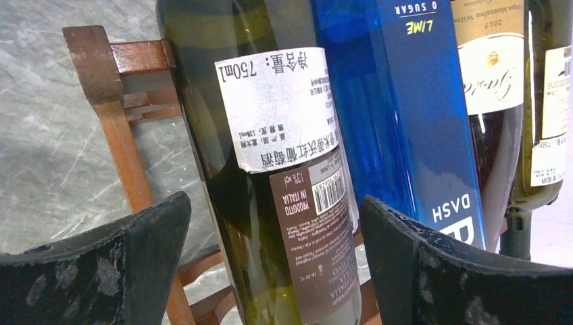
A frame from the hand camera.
**Question:** Does the TCP fall short of the blue bottle at [386, 37] after 50 mm along its heading?
**Answer:** yes

**Question:** how far from the wine bottle at [251, 72] are the gripper tips right now
(in millimeters) Tell me briefly.
**Answer:** The wine bottle at [251, 72] is located 66 mm from the end effector's fingertips.

**Question:** Left or right of the gripper: the blue bottle at [386, 37]? Tell me briefly.
**Answer:** The blue bottle at [386, 37] is positioned to the gripper's right.

